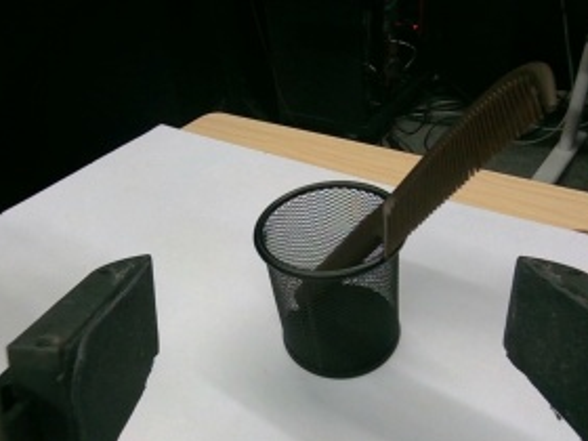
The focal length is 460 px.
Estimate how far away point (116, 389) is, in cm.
7.7
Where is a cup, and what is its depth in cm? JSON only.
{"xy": [337, 305], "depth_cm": 25.7}
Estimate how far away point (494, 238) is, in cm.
37.9
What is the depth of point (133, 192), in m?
0.516
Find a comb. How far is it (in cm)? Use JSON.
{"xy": [519, 99], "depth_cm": 18.3}
